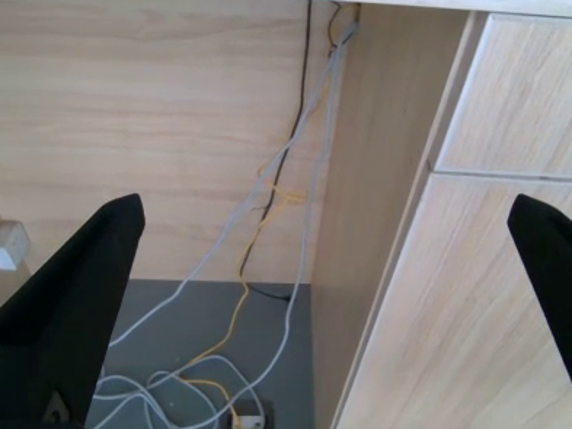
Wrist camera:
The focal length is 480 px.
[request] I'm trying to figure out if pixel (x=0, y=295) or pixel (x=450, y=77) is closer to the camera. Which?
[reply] Pixel (x=450, y=77)
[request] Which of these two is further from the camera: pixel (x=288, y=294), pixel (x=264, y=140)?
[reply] Pixel (x=288, y=294)
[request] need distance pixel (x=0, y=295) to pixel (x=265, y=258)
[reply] Roughly 24.7 in
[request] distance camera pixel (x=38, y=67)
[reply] Roughly 35.7 in
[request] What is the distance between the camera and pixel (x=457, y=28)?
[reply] Roughly 11.5 in
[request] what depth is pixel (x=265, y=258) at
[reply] Roughly 48.9 in
